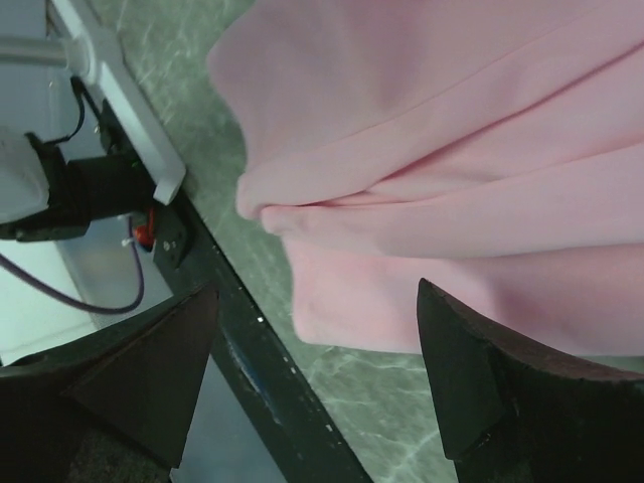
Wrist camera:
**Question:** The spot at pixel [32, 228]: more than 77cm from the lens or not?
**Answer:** no

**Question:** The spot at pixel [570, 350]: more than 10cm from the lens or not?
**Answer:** yes

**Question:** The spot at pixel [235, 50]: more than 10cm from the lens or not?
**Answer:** yes

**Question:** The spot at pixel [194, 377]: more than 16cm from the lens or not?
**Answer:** no

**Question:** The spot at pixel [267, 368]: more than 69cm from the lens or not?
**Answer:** no

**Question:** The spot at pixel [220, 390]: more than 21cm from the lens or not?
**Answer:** yes

